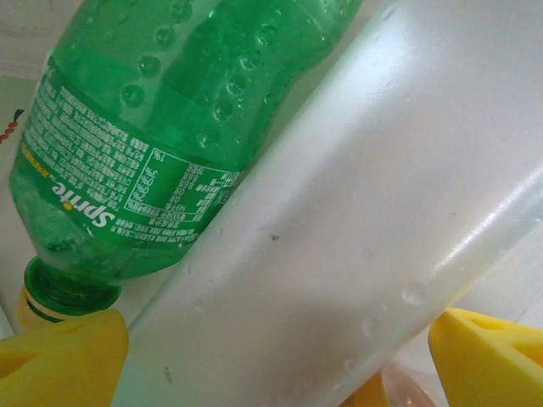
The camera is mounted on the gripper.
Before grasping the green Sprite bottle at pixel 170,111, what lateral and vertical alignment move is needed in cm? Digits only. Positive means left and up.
2.5, 5.8

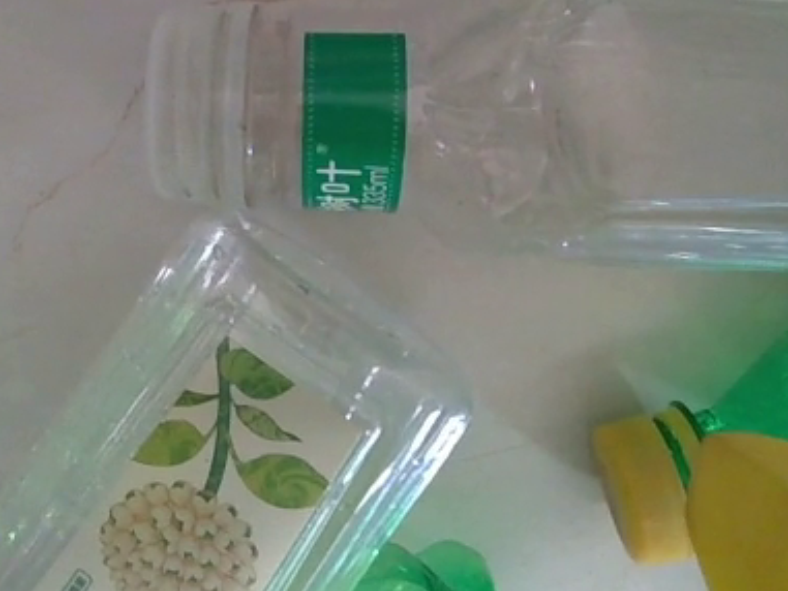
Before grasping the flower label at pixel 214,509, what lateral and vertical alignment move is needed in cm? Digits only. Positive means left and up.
1.7, -2.6

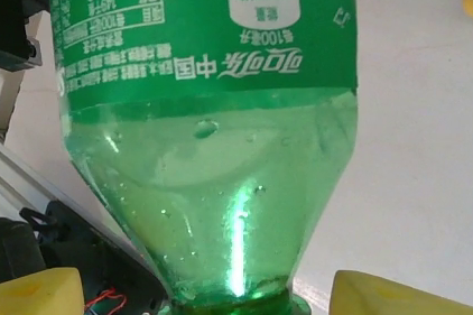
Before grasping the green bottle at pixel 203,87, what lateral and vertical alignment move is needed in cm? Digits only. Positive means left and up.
0.1, 4.7

